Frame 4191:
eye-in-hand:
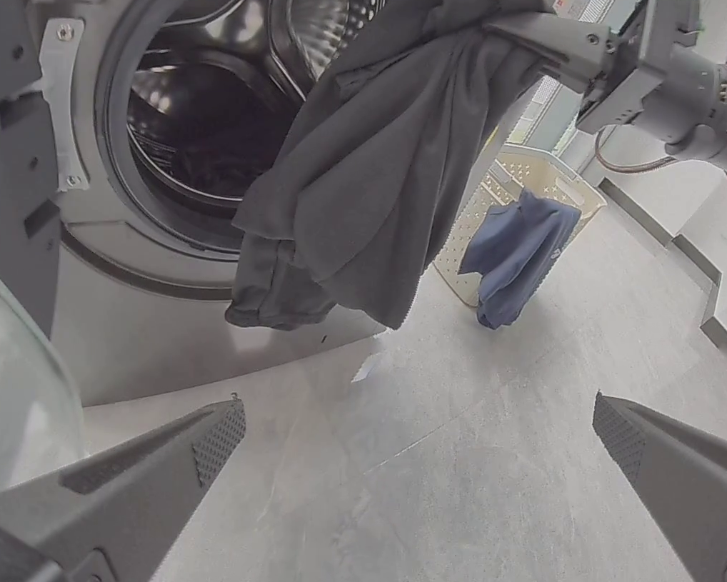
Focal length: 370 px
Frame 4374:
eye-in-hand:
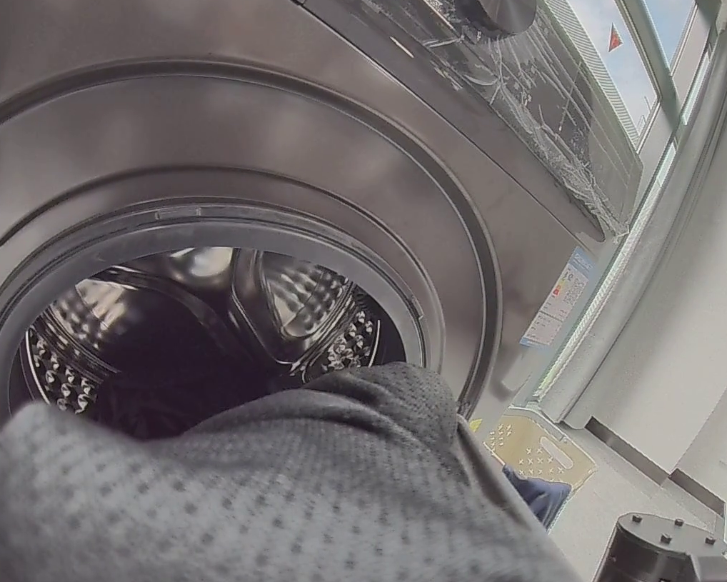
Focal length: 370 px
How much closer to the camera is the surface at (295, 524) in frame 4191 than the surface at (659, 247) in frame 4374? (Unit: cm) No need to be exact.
116
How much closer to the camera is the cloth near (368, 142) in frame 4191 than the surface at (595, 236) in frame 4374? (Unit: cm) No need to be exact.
13
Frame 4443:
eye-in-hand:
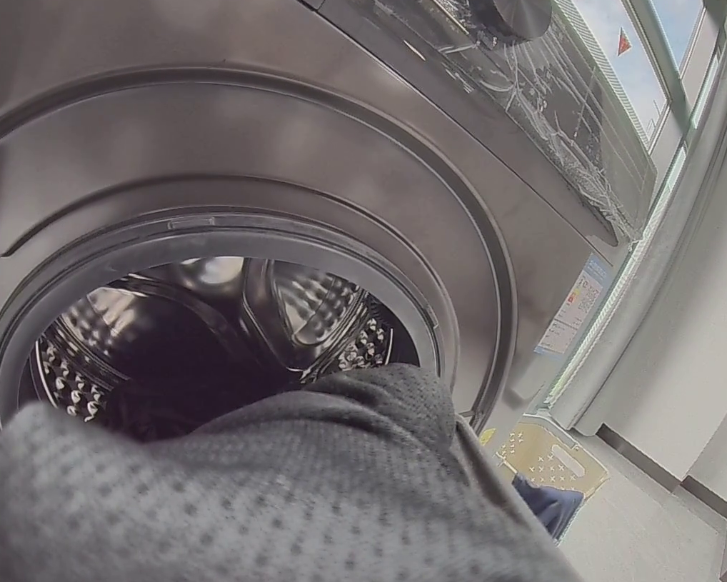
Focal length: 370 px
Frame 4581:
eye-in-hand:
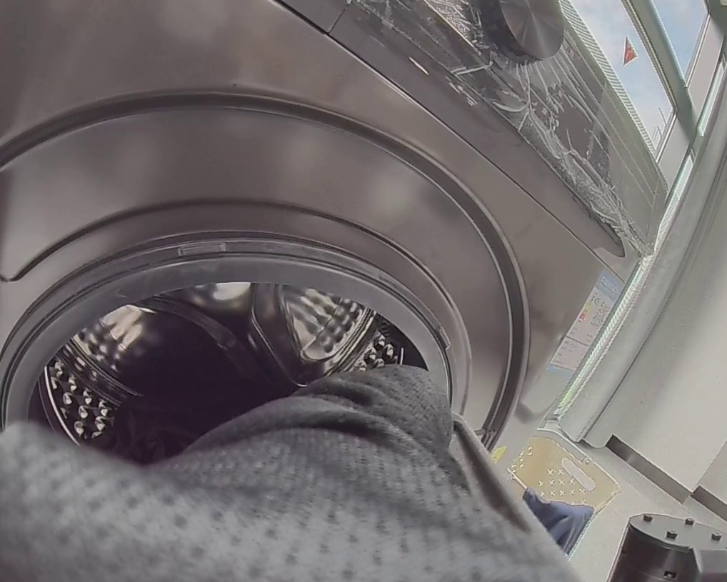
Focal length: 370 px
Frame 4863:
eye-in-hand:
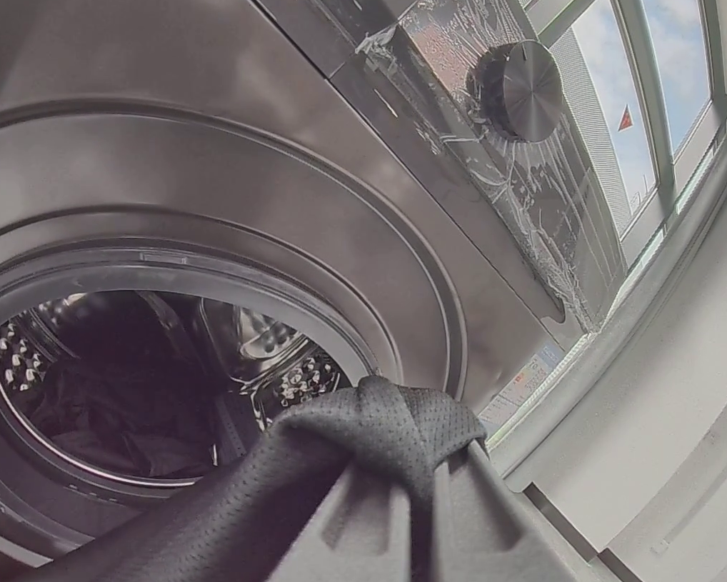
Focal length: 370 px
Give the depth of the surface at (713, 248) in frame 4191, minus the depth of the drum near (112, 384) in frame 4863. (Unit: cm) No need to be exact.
134
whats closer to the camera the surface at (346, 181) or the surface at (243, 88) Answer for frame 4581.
surface at (243, 88)
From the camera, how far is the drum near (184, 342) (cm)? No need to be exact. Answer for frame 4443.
51
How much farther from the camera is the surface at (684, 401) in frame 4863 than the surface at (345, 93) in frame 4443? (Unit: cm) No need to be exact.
144
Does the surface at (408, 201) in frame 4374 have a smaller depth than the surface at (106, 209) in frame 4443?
Nope
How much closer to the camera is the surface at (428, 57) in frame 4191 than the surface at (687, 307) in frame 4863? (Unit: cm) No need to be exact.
155
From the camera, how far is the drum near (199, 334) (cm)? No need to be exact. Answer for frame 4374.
52
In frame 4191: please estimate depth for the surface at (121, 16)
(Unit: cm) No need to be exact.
17
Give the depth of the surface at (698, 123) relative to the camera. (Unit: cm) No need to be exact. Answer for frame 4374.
151
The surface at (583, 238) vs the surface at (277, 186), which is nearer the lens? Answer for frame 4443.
surface at (277, 186)
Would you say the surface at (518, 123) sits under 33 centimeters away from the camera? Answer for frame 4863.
Yep
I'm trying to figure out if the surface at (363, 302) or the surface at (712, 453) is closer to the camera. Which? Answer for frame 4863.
surface at (363, 302)
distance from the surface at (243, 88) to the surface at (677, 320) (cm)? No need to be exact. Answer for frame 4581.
237
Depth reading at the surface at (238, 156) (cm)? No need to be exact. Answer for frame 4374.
17
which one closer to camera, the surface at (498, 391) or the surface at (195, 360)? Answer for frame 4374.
surface at (498, 391)
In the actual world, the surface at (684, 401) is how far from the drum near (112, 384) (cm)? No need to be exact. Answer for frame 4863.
243
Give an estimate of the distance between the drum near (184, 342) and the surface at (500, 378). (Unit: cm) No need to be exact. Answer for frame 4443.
42
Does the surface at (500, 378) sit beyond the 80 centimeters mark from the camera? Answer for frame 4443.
Nope
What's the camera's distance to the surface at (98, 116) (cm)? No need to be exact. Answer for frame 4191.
21
